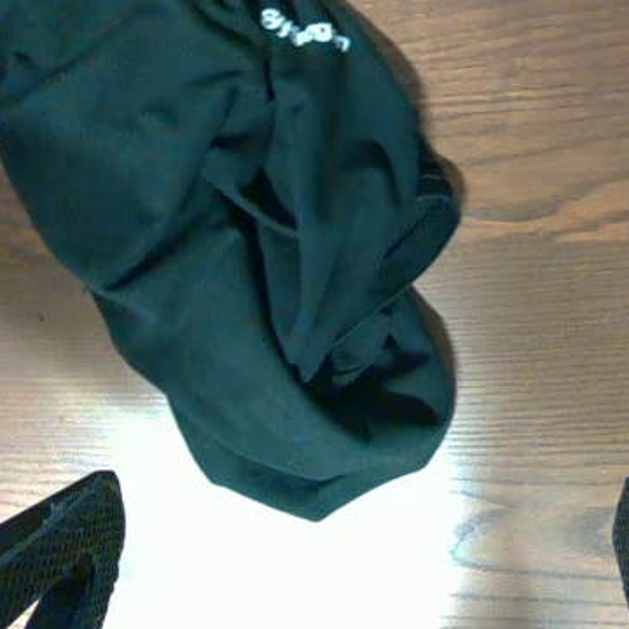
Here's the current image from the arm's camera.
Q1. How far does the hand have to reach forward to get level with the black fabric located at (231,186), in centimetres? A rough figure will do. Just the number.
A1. 24

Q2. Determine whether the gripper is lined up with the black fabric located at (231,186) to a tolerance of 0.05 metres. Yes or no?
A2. no

